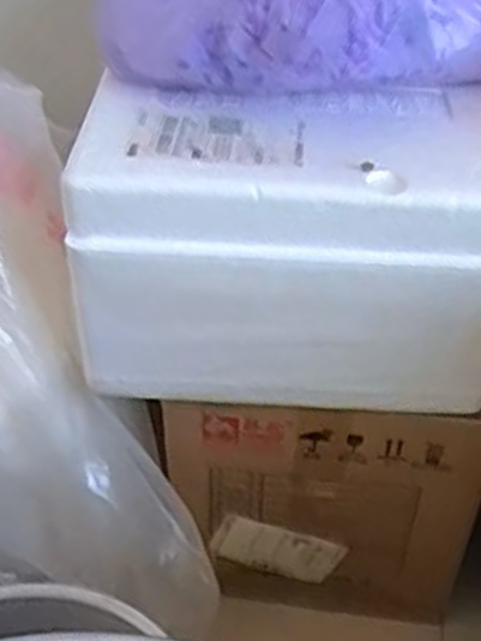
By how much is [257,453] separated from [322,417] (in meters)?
0.077

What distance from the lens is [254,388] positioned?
74.3 centimetres

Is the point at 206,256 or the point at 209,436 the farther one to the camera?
the point at 209,436

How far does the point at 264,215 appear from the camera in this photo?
63.0cm

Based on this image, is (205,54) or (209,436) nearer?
(205,54)

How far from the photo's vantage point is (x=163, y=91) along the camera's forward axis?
744 millimetres

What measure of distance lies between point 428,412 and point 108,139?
1.121ft

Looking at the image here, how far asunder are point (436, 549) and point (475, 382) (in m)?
0.229

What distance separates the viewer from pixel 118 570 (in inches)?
36.57

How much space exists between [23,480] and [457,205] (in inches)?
17.39

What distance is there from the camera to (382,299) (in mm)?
670

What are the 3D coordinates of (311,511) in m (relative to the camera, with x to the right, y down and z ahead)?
(0.069, 0.186, 0.859)

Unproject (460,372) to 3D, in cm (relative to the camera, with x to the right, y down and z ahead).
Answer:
(17.8, 4.2, 71.6)

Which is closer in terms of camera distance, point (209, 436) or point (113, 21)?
point (113, 21)

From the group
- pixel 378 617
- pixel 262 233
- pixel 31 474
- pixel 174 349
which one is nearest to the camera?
pixel 262 233

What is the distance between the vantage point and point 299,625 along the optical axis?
37.07 inches

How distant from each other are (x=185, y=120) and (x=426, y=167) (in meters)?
0.191

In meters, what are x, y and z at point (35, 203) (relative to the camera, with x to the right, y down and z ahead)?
(-0.175, -0.100, 0.780)

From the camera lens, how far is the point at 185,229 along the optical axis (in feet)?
2.090

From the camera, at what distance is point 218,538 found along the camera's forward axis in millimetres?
904

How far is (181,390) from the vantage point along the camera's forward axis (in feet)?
2.473

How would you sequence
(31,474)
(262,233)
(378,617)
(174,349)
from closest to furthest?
(262,233), (174,349), (31,474), (378,617)

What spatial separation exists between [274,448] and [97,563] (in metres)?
0.250
